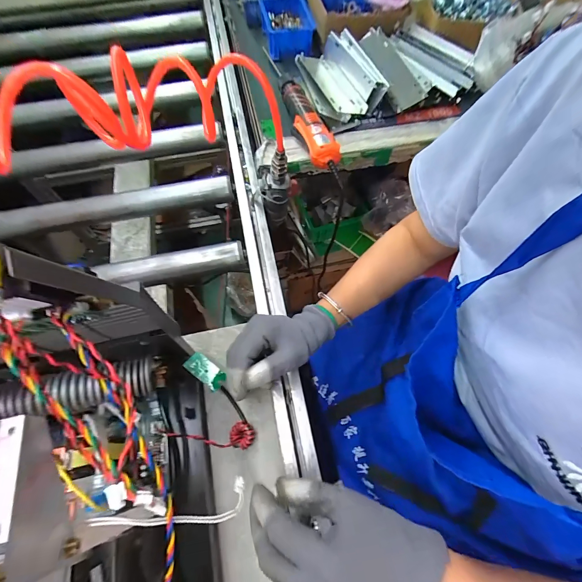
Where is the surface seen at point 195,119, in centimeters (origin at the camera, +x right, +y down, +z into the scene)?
(-24.9, -44.6, 81.2)

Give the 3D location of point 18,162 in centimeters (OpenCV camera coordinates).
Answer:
(-54.1, -25.4, 61.9)

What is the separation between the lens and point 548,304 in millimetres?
194

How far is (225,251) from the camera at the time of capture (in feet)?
1.673

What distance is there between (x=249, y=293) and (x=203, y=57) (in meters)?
0.692

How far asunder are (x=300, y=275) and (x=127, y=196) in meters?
0.489

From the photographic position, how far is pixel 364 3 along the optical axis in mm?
618

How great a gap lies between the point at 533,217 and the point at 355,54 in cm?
60.2

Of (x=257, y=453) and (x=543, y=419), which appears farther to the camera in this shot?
(x=257, y=453)

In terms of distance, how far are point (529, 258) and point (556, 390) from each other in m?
0.086

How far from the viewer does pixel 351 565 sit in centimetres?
22.9

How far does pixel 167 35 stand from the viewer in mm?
922

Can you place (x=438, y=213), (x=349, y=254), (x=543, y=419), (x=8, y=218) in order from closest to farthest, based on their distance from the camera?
(x=543, y=419) < (x=438, y=213) < (x=8, y=218) < (x=349, y=254)

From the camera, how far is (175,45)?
0.740 m

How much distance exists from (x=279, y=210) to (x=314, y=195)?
315 mm

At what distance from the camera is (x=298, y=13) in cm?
72.6

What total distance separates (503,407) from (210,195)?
0.522 meters

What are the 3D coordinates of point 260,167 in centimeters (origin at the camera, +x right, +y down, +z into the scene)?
(-5.2, -21.1, 53.5)

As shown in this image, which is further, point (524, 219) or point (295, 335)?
point (295, 335)

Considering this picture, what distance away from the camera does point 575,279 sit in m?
0.177

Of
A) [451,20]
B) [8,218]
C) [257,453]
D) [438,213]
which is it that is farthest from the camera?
[451,20]

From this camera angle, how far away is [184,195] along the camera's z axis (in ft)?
1.843
